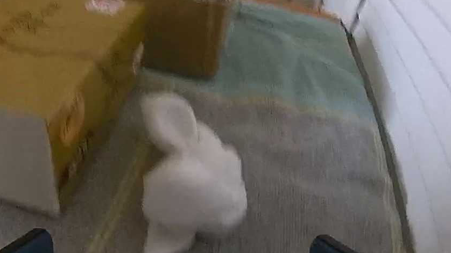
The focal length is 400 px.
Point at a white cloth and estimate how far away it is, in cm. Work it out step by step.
Position in the image: (197, 188)
Opposite edges: (142, 186), (245, 188)
Apparent span = sqrt((245 - 142)^2 + (188 - 186)^2) = 103 px
True span ≈ 4.3 cm
Distance from the camera = focal length * true span / apparent span = 400 * 4.3 / 103 = 16.7 cm
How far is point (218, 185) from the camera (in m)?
0.16
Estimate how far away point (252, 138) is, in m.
0.23
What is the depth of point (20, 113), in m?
0.14
